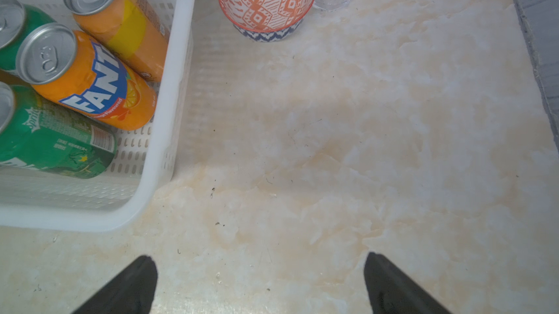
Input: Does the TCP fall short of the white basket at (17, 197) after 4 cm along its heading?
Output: Yep.
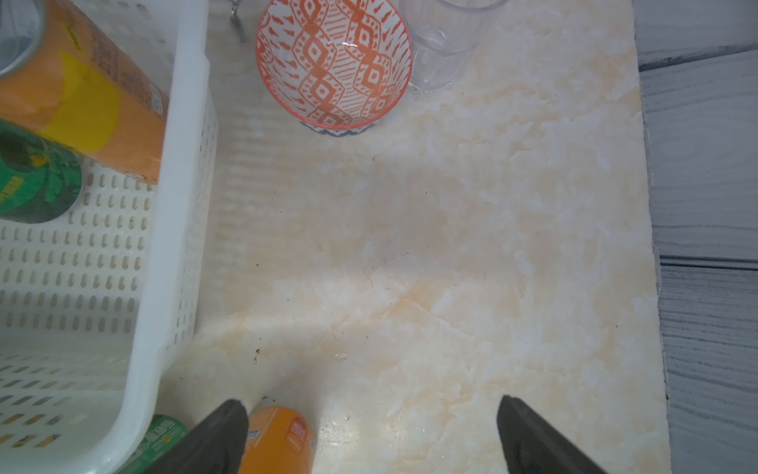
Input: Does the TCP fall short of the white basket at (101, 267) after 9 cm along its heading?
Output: Yep.
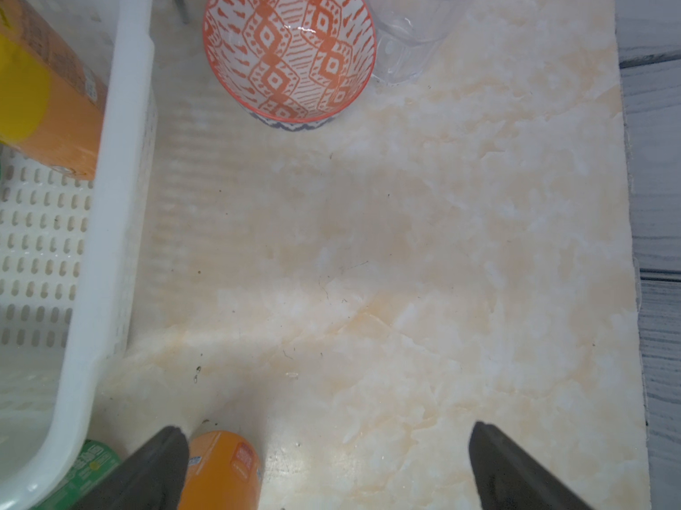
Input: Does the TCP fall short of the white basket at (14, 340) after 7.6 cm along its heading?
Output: Yep.
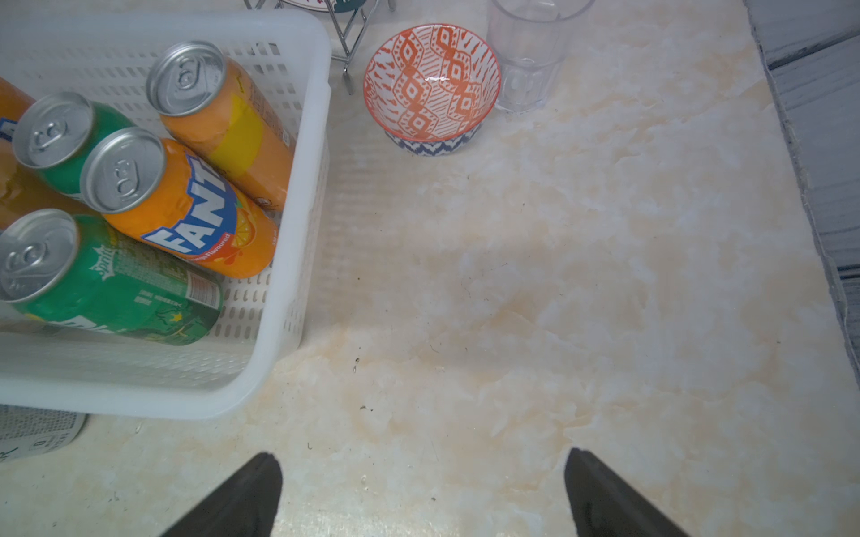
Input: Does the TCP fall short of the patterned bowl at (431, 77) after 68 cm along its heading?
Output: Nope.
